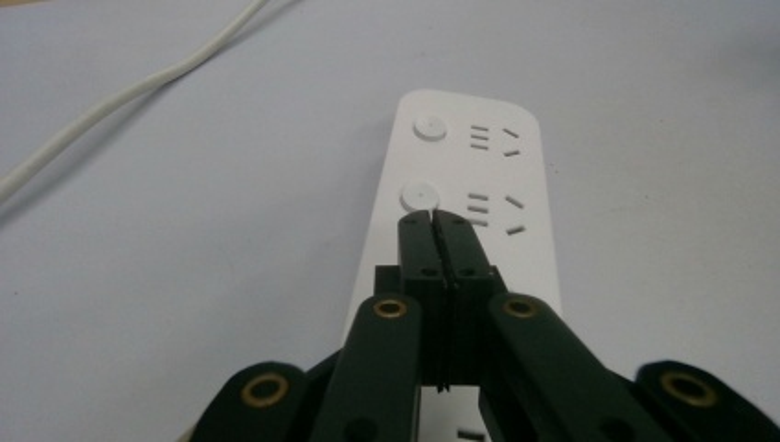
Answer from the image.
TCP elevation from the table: 0.051 meters
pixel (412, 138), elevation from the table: 0.030 meters
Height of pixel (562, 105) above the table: 0.000 meters
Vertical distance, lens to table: 0.144 meters
